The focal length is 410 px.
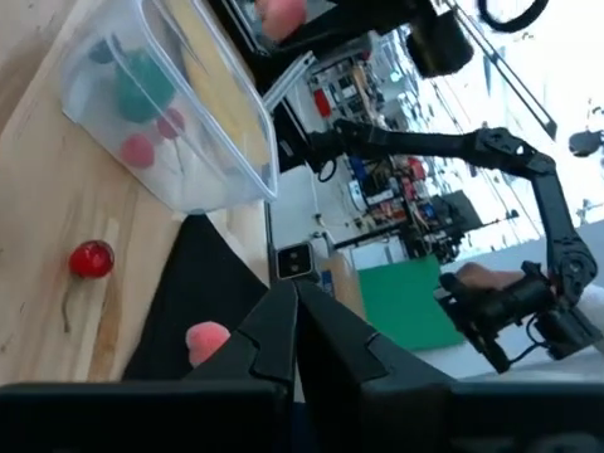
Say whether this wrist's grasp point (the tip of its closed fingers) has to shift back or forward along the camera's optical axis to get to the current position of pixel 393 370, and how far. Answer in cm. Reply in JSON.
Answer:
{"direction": "back", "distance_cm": 4.8}

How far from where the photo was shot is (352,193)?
4.23 meters

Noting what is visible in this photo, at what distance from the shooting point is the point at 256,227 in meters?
0.50

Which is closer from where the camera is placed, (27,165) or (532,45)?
(27,165)

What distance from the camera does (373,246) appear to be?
3686 mm

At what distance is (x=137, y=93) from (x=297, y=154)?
66.1 cm

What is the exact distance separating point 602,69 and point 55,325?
367.6 centimetres

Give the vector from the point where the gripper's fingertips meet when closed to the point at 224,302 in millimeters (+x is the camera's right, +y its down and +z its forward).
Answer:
(-66, 44, 229)

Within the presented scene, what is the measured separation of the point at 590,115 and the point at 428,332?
6.335 ft

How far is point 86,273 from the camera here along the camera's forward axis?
0.688 feet

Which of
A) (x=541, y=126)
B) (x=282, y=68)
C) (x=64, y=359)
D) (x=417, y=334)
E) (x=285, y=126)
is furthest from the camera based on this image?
(x=541, y=126)

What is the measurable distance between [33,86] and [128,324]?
0.509 ft

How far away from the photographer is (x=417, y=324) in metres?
3.03

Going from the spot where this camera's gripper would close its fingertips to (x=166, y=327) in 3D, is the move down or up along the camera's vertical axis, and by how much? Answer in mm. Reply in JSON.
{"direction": "down", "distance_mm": 48}

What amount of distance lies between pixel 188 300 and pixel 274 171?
0.13 meters

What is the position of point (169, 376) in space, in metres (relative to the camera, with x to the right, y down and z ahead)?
(-0.084, 0.095, 0.250)

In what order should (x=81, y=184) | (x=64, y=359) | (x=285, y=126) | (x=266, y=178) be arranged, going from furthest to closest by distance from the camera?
1. (x=285, y=126)
2. (x=266, y=178)
3. (x=81, y=184)
4. (x=64, y=359)

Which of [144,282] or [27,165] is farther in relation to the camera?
[144,282]

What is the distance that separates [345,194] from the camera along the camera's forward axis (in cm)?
433.9

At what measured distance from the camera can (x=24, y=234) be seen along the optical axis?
192 mm

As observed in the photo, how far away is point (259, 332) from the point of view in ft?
0.24

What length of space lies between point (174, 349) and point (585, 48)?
3714 mm

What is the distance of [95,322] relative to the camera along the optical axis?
8.51 inches

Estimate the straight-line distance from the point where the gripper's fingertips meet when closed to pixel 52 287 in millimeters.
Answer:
156

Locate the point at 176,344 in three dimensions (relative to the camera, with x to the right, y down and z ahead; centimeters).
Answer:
(-8.5, 8.0, 26.8)

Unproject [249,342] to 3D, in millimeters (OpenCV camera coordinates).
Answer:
(-9, 20, 68)

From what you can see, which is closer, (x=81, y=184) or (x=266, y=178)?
(x=81, y=184)
